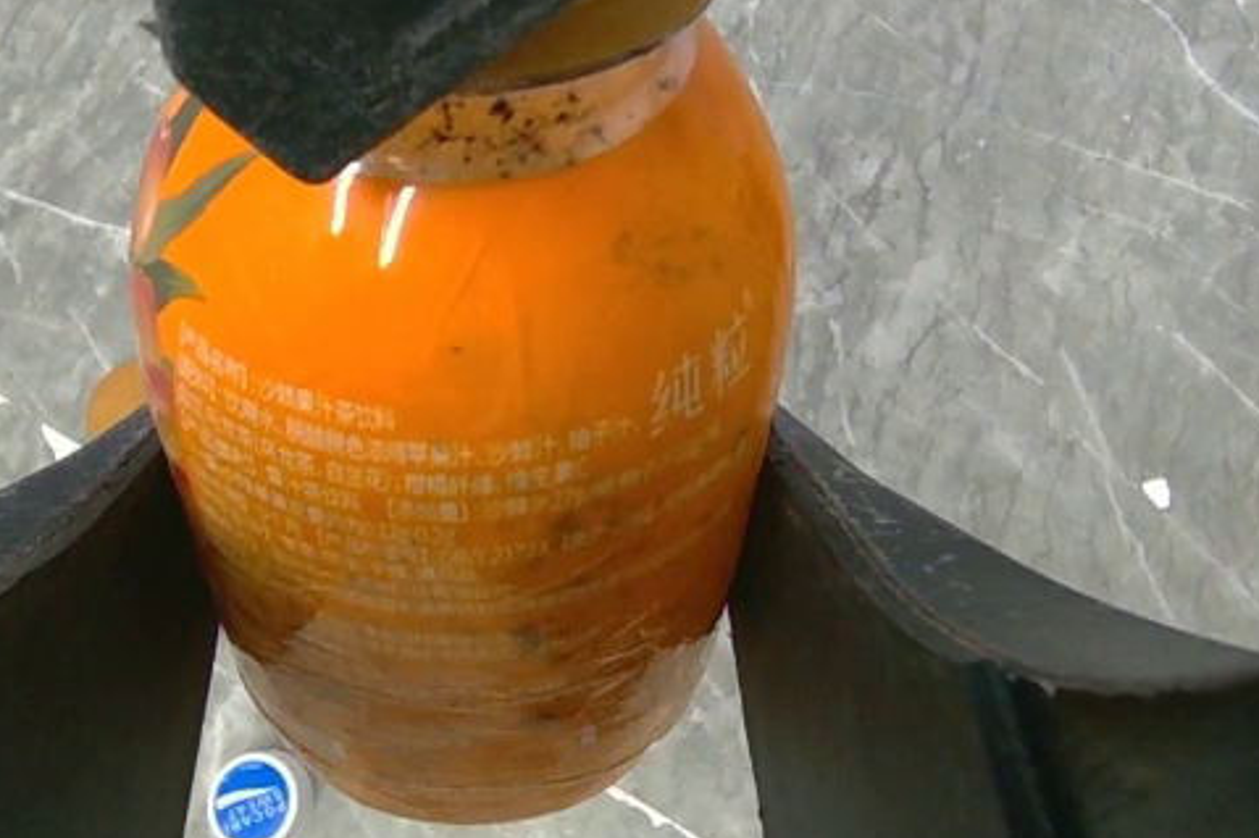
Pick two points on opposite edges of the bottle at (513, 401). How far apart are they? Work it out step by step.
True size ≈ 5.8 cm
Edges: (187, 511), (790, 308)
Apparent size = √((790 − 187)² + (511 − 308)²) = 636 px
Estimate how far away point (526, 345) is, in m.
0.087
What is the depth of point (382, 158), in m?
0.082
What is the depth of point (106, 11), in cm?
50.0
